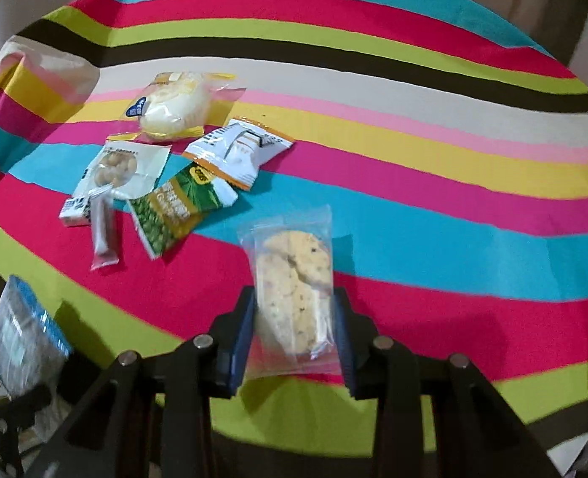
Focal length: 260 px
Distance of the point at (384, 31) from the lens, in cm? Answer: The point at (384, 31) lies at roughly 24.5 centimetres from the camera.
What distance separates the striped tablecloth at (438, 201) from the camera, in cm? Answer: The range from the camera to the striped tablecloth at (438, 201) is 18.0 centimetres.
Roughly how far is the white-orange sachet at (240, 148) from the white nut packet at (118, 175) in the actual scene, in cm? Answer: The estimated distance from the white nut packet at (118, 175) to the white-orange sachet at (240, 148) is 10.2 centimetres.
I'm wondering how far the green pea packet at (179, 209) is from the bun packet at (175, 106). Answer in cm. Answer: The Euclidean distance from the bun packet at (175, 106) to the green pea packet at (179, 209) measures 9.4 centimetres.
